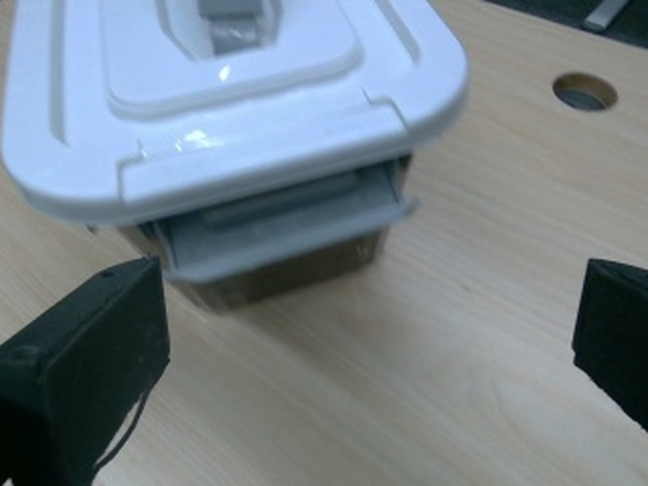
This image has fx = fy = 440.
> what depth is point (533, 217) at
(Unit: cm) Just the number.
27.4
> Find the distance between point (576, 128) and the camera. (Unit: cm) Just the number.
31.7
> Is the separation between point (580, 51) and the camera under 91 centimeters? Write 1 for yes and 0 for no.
1
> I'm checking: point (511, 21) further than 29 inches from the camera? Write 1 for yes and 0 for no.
0
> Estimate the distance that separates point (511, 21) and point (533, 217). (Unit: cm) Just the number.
22.7
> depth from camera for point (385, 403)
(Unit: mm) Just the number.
217
